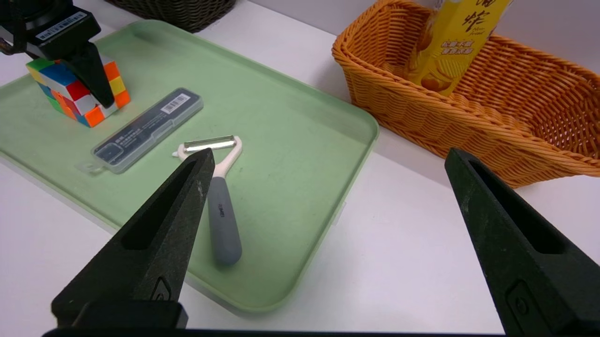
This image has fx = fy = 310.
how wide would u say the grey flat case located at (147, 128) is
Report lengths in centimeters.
Close to 3.7 centimeters.
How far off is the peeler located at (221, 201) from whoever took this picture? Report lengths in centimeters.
Estimated at 26.7 centimeters.
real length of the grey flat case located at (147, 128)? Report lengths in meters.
Around 0.124 meters, longest side.
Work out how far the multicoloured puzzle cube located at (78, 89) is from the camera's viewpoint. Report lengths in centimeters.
I'd estimate 28.9 centimeters.
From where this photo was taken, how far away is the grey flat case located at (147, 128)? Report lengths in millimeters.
Somewhere near 312 millimeters.
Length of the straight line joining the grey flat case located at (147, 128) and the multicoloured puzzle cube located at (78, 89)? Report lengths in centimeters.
The distance is about 7.0 centimeters.
